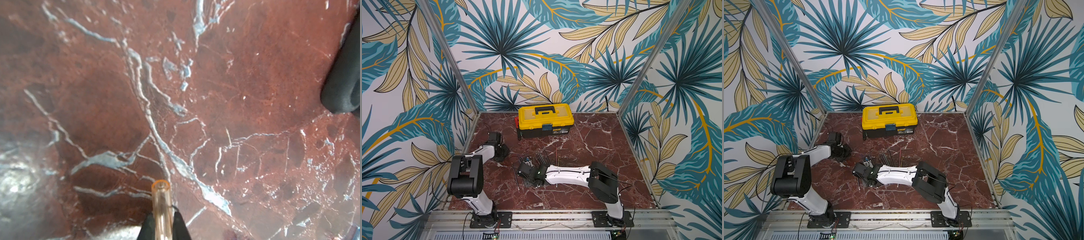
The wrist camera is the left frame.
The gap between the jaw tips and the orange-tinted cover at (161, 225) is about 0.4 cm.
